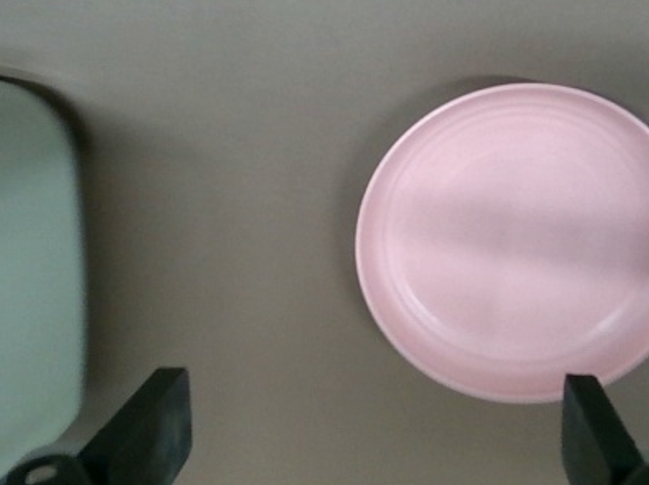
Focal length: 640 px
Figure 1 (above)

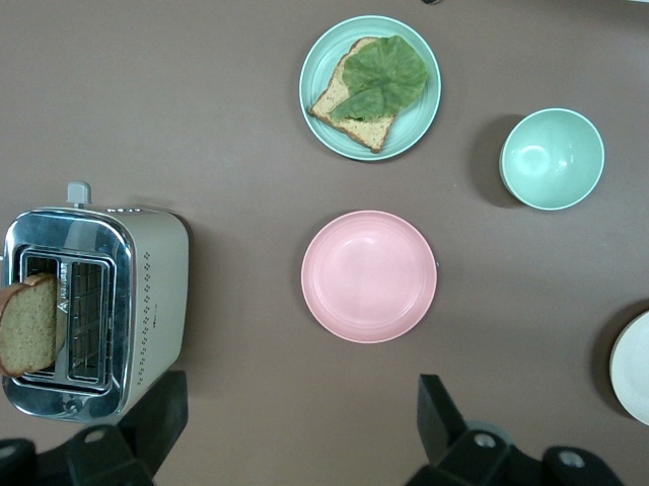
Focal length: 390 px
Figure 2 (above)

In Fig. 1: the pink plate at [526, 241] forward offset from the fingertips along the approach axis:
231 mm
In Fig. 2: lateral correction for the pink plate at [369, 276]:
right
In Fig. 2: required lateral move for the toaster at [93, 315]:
left
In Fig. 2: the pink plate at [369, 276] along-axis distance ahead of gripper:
439 mm
